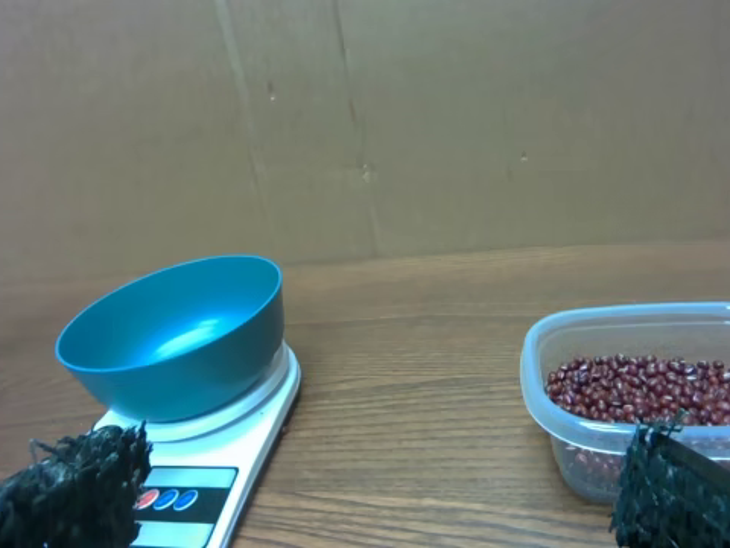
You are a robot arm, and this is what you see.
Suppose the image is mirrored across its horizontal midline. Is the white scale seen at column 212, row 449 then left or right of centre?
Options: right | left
left
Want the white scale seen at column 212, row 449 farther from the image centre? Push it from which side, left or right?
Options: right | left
right
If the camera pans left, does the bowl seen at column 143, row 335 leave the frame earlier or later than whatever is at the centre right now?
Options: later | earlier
later
